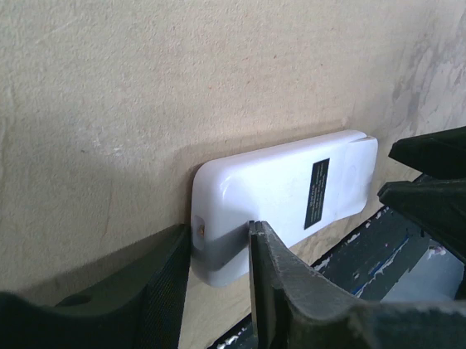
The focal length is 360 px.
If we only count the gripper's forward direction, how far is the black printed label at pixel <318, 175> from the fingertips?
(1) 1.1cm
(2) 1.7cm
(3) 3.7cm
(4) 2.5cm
3

